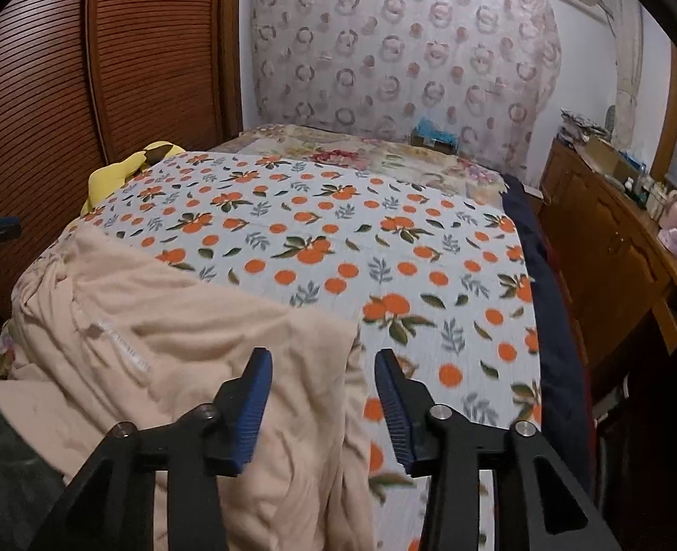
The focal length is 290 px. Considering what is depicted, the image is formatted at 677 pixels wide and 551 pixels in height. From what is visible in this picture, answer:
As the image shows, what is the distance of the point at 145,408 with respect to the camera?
133mm

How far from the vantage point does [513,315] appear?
0.23 meters

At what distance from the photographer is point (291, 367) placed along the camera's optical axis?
169mm

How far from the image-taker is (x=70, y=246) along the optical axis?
0.24m

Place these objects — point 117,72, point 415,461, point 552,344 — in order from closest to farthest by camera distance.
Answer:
point 415,461
point 552,344
point 117,72

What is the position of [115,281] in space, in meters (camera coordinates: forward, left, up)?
(0.213, 0.203, -0.004)

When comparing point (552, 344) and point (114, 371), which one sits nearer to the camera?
point (114, 371)

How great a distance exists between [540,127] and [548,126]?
0.213 ft

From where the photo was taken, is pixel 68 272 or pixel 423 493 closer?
pixel 423 493

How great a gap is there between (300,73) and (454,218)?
2.16 metres

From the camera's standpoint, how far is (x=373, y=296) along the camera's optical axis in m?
0.23

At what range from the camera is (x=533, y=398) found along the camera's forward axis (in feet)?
0.55

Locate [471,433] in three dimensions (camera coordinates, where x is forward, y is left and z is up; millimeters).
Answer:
(65, -36, -42)

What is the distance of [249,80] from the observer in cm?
194.2

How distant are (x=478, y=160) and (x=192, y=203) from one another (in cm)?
210.3

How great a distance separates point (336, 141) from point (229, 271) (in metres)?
1.30

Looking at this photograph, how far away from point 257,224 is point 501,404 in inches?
10.59

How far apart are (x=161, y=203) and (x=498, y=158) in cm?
216.9

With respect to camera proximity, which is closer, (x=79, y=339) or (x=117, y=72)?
(x=79, y=339)

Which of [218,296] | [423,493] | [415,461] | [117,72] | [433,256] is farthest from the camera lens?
[117,72]

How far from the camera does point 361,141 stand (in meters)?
1.37

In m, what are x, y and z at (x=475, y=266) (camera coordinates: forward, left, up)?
(0.266, -0.133, 0.009)

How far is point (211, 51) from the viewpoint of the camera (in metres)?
1.01
